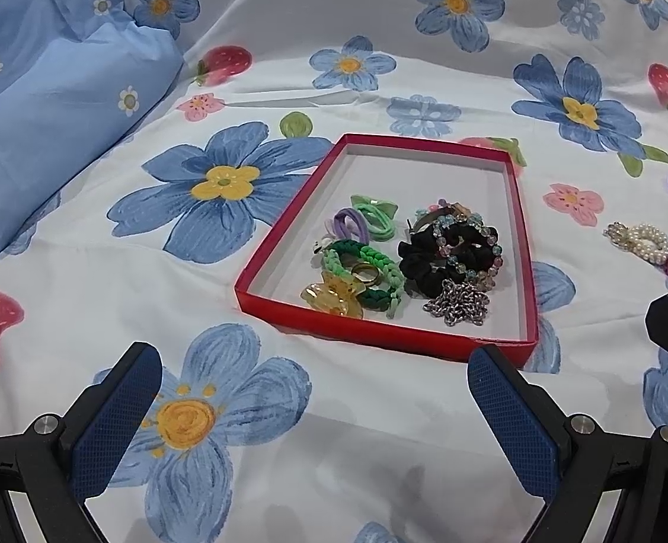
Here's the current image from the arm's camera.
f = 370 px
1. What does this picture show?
A robot gripper's open fingers are over a flower-printed fabric, where a shallow red-rimmed box holds hair accessories, beads and a silver chain.
2. How far is it from the black scrunchie at <421, 264> over to the shallow red tray at <421, 184>? Round it.
That's roughly 0.16 m.
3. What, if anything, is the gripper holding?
The gripper is holding nothing.
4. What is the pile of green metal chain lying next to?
The metal chain is silver, not green; it lies by the black scrunchie.
